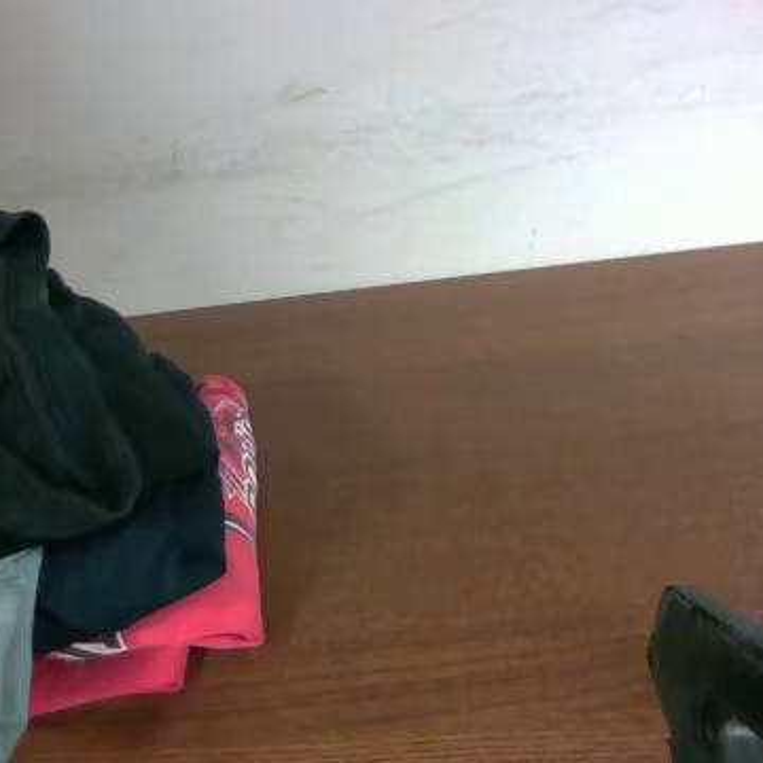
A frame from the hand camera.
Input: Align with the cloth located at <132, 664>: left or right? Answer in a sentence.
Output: To center on the cloth located at <132, 664>, the arm must translate left.
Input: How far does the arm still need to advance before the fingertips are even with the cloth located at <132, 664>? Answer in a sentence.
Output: In the gripper's forward direction, the gap from the tips to the cloth located at <132, 664> measures 5.1in.
